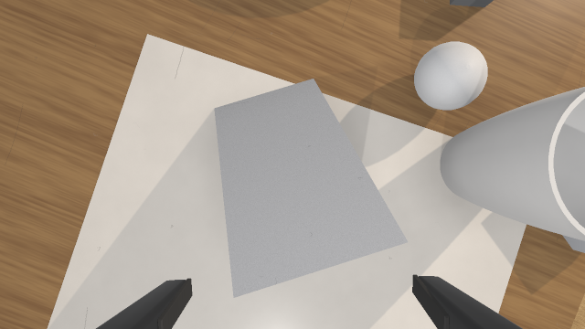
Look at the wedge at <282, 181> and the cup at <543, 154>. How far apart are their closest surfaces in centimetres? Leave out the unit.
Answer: 8
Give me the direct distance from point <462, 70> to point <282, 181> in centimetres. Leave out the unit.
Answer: 16
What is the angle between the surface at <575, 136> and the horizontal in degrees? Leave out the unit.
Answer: 86
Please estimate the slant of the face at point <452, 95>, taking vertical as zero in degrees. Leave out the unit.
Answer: 40
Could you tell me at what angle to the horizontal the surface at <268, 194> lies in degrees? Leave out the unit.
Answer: 46
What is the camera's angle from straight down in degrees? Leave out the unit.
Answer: 2
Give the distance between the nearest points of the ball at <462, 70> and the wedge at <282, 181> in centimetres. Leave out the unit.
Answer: 8
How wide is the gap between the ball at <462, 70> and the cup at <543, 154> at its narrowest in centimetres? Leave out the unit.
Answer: 2
